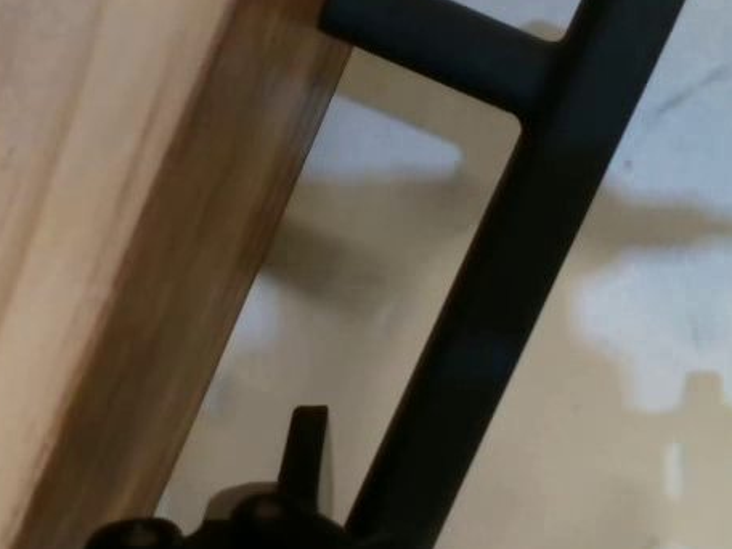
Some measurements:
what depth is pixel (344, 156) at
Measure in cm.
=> 23.4
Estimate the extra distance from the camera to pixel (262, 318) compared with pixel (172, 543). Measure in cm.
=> 12.0
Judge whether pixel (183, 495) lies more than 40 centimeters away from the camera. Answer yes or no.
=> no
